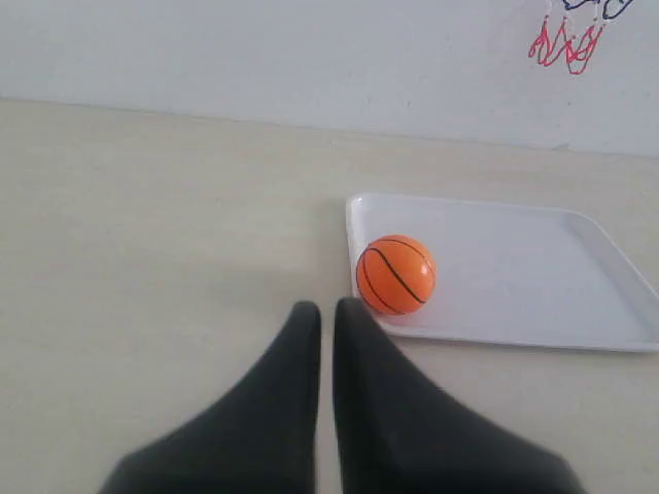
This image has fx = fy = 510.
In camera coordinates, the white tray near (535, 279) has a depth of 448 millimeters.
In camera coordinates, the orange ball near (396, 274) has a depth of 355 millimeters.
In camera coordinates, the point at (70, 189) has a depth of 487 millimeters.
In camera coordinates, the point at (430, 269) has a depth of 365 millimeters.
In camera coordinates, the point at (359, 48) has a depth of 612 millimeters.
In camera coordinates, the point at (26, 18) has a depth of 587 millimeters.
